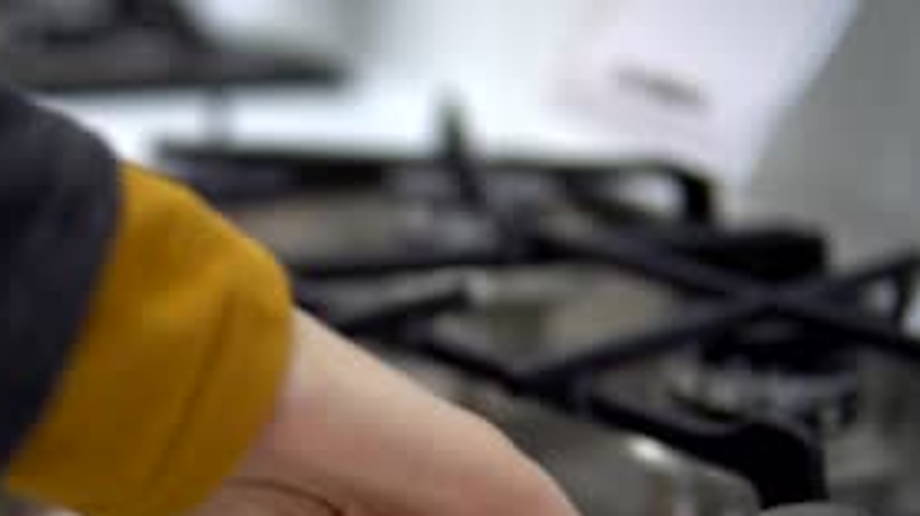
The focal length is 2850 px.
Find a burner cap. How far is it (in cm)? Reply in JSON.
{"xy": [772, 378], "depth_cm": 114.2}
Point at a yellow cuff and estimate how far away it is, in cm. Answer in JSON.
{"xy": [163, 365], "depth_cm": 72.2}
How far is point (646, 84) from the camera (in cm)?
139.3
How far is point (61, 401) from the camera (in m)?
0.715
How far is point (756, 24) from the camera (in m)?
1.312
